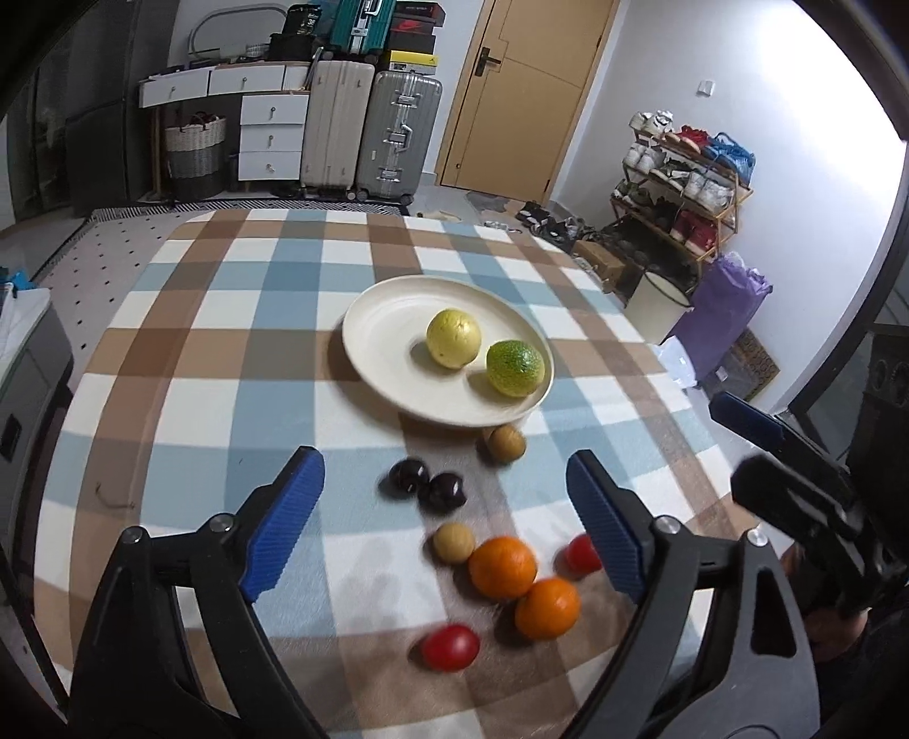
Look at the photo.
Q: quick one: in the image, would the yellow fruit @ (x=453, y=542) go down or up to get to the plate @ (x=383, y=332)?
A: Up.
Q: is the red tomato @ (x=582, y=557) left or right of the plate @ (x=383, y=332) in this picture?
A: Right.
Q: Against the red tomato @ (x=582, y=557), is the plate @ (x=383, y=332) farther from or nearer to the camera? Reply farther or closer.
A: Farther.
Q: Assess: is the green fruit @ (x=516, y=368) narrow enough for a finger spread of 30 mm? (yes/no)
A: No.
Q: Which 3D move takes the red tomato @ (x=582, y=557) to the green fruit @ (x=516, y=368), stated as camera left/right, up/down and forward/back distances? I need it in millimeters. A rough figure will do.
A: 33 mm left, then 125 mm up, then 93 mm forward.
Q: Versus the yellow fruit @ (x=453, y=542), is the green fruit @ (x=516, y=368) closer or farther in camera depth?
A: Farther.
